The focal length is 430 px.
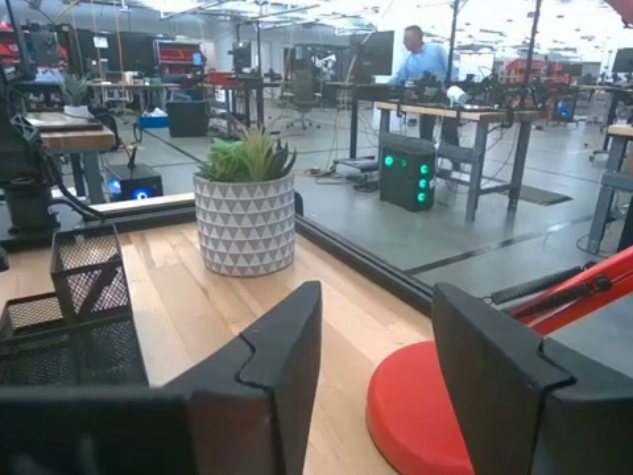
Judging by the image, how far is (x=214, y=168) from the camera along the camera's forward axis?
0.545m

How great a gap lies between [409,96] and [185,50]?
2.335 m

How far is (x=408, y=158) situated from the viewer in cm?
330.8

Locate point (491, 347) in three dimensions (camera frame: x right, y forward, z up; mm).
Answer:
(31, 73, -19)

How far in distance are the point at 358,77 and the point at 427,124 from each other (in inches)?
28.69

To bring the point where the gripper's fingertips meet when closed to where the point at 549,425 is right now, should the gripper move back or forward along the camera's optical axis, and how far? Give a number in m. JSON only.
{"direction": "back", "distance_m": 0.050}

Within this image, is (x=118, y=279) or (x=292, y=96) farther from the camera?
(x=292, y=96)

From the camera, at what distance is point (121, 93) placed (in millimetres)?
4264

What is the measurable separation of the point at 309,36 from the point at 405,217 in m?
2.191

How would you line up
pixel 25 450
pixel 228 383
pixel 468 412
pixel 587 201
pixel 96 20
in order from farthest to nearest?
pixel 96 20, pixel 587 201, pixel 468 412, pixel 228 383, pixel 25 450

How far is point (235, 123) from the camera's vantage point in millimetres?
4486

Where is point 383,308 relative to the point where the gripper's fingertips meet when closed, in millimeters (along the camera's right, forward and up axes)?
(59, 378, -62)

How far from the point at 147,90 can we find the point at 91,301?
450.5 cm

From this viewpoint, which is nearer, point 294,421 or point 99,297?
point 294,421

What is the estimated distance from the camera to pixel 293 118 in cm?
468.2

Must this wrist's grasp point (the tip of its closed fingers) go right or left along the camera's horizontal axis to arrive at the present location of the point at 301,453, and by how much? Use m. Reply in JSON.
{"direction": "left", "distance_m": 0.020}

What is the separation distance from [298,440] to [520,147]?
11.627 feet

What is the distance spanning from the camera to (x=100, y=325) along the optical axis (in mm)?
352

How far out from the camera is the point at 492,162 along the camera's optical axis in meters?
3.550

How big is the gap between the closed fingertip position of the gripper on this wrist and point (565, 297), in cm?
20.2

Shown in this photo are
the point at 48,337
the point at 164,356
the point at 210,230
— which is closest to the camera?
the point at 48,337

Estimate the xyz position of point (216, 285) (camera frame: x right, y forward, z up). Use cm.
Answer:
(-12.3, 54.2, -6.0)

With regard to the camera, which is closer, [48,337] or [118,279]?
[48,337]

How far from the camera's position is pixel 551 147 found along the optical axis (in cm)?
449.7

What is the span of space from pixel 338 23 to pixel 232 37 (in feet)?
3.593

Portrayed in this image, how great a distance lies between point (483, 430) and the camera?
0.078m

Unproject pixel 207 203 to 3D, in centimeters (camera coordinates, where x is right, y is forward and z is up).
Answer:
(-13.3, 53.4, 4.1)
